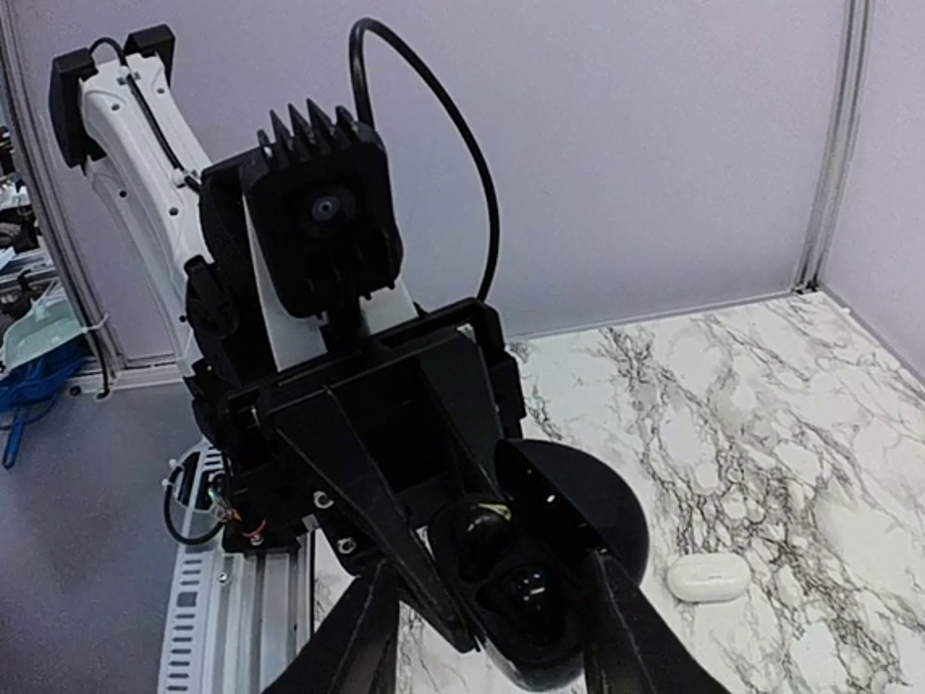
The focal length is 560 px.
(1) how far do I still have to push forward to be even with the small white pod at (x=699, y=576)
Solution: Roughly 0.176 m ahead of the tips.
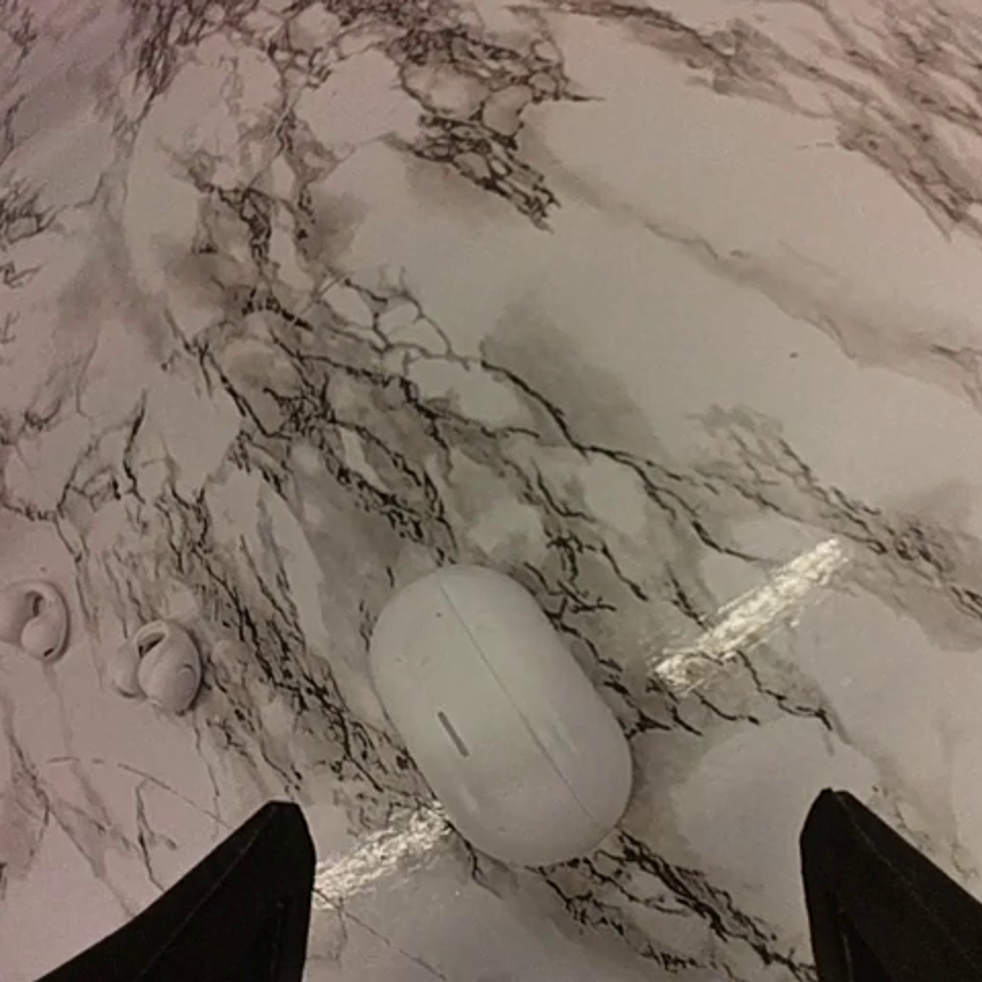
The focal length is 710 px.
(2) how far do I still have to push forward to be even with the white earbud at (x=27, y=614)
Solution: Roughly 0.077 m ahead of the tips.
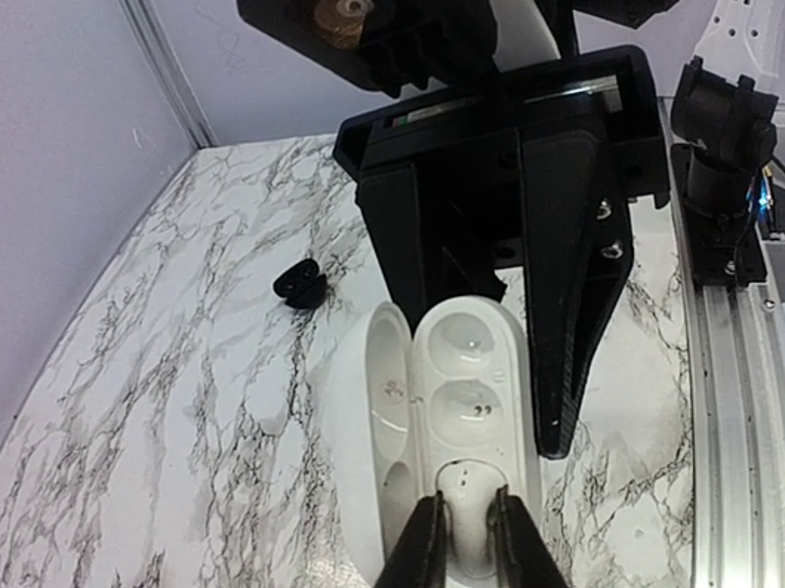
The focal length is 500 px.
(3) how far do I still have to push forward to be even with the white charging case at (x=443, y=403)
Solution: Roughly 0.020 m ahead of the tips.
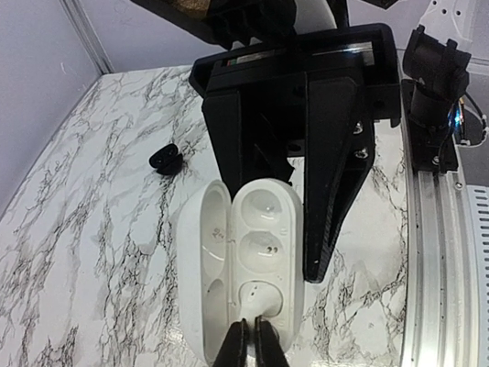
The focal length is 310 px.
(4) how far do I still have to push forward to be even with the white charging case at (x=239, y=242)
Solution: Roughly 0.024 m ahead of the tips.
